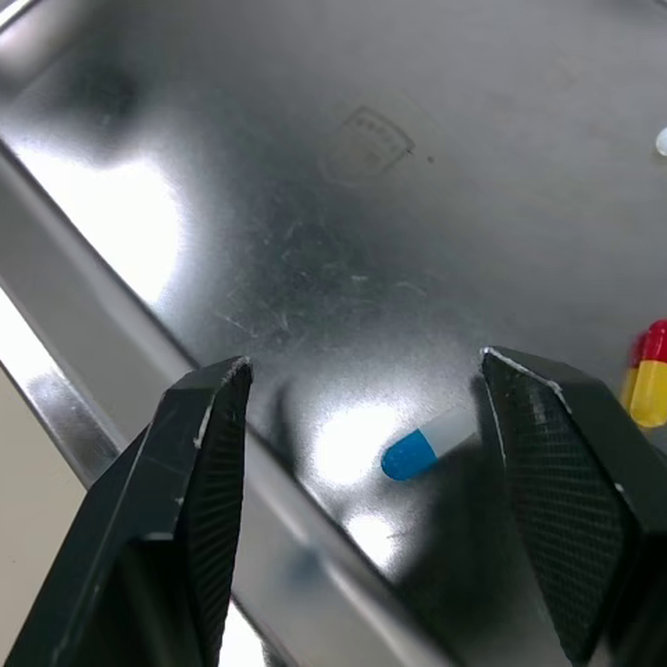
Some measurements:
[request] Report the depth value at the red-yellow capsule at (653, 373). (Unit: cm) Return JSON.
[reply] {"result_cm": 10.7}
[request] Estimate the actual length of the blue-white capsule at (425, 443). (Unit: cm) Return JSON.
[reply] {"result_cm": 2.2}
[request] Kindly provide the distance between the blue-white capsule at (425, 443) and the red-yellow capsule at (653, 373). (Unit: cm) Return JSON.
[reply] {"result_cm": 4.8}
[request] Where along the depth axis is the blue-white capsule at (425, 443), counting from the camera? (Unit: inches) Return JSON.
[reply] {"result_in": 4.5}
